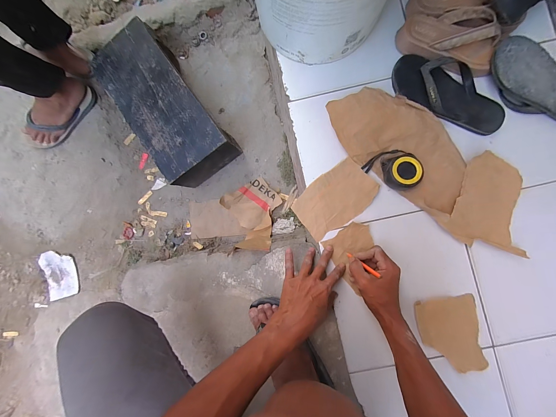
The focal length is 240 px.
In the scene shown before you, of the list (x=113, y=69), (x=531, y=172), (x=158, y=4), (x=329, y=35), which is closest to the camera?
(x=329, y=35)

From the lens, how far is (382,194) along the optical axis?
20.41 inches

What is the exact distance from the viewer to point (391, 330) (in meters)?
0.414

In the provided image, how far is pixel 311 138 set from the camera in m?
0.544

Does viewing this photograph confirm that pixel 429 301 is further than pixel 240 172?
No

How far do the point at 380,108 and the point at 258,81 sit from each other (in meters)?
0.411

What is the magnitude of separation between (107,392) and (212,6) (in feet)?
3.102

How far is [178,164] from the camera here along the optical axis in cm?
62.8

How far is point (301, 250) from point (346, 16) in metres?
0.456

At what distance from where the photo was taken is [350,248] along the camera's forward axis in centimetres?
52.0

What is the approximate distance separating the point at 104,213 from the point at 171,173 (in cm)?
37.4

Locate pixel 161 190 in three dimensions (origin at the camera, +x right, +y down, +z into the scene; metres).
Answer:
(-0.381, -0.059, 0.787)

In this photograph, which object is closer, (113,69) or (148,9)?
(113,69)

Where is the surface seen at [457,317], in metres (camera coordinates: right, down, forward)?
(0.368, 0.223, 0.493)

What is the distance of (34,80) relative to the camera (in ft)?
2.074

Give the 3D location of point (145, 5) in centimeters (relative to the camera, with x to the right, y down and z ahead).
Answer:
(-41.0, -62.8, 74.5)

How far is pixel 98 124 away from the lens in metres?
0.772

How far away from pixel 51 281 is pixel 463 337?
3.936 ft

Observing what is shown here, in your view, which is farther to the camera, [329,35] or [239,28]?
[239,28]

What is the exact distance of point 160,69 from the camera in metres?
0.628

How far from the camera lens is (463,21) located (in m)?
0.493

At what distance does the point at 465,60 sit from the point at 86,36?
1.047 m

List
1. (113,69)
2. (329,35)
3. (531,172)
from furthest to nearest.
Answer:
(113,69) > (531,172) > (329,35)
